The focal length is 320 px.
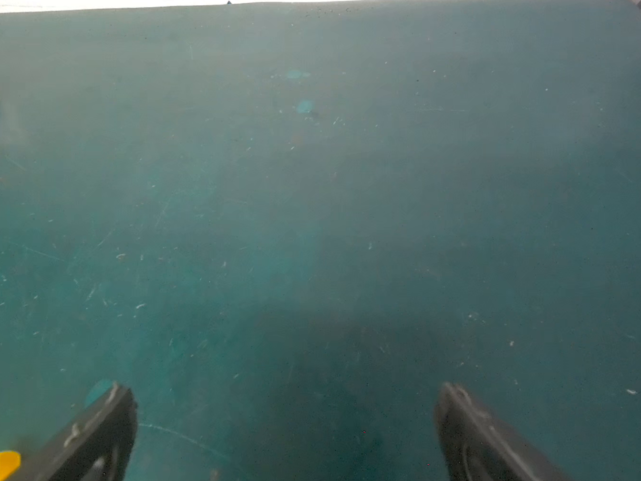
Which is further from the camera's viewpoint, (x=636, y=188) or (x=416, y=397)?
(x=636, y=188)

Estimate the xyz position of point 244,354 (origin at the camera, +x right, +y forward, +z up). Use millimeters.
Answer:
(-39, 158, -53)

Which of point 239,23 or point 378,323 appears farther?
point 239,23

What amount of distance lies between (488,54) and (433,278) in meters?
0.232

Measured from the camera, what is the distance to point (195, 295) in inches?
6.78

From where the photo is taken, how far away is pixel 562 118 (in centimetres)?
26.4

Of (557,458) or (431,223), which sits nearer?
(557,458)

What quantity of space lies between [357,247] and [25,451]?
0.186m

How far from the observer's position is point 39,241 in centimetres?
18.4

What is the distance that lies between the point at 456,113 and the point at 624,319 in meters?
0.157

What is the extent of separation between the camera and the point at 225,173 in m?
0.221

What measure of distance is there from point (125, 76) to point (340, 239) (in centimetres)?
26.6

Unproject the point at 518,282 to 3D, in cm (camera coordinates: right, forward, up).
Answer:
(10.3, 18.9, -2.0)

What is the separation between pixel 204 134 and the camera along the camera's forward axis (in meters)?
0.243

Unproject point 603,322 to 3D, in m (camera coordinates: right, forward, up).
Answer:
(0.135, 0.180, -0.037)

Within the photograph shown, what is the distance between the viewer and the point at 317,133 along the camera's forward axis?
9.69 inches

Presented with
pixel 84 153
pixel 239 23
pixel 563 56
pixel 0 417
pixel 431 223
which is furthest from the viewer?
pixel 239 23

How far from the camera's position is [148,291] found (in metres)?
0.171

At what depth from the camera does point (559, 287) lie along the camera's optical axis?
18.9 centimetres

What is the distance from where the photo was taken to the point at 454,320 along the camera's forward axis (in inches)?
6.90

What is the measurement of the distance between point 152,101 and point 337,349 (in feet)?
0.819

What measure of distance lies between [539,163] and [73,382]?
0.996ft

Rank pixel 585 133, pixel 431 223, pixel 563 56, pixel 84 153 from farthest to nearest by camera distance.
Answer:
1. pixel 563 56
2. pixel 585 133
3. pixel 84 153
4. pixel 431 223
